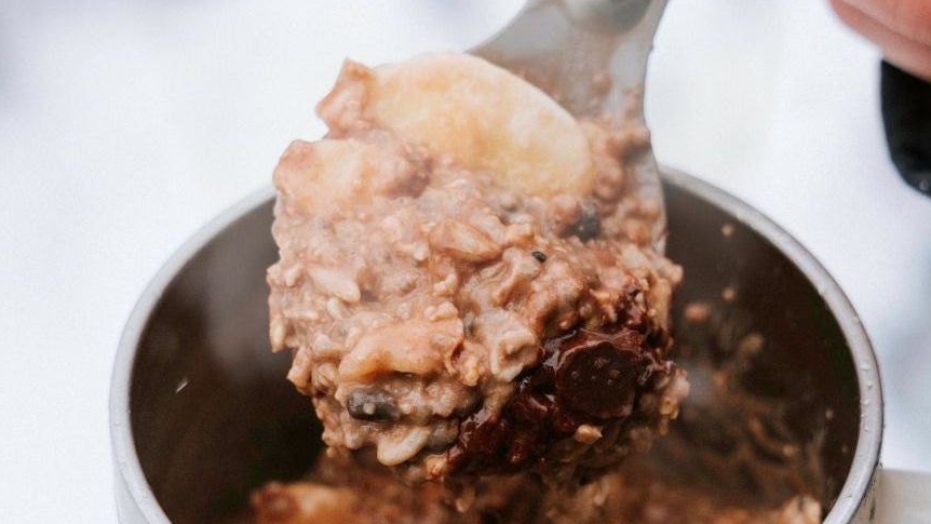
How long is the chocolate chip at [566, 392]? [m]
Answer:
0.028 metres
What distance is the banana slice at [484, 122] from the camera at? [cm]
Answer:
29.5 centimetres
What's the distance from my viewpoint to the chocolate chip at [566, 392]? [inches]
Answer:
11.2 inches
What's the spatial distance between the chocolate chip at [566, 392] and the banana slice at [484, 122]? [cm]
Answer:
3.5 centimetres
